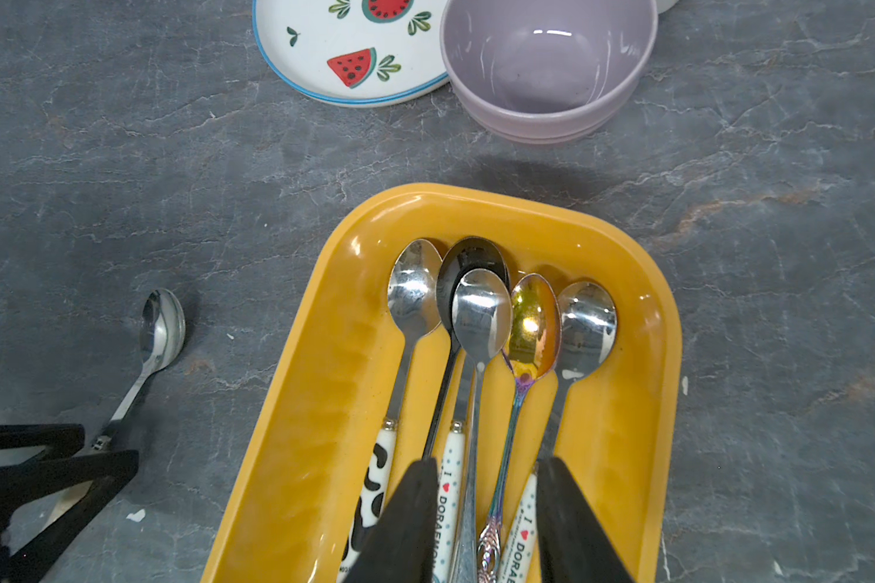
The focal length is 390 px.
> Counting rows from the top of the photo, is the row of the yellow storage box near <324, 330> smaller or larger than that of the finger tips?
smaller
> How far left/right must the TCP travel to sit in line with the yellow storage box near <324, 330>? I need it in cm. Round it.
8 centimetres left
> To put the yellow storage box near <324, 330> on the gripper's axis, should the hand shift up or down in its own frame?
down
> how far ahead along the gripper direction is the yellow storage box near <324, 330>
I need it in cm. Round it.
10 centimetres
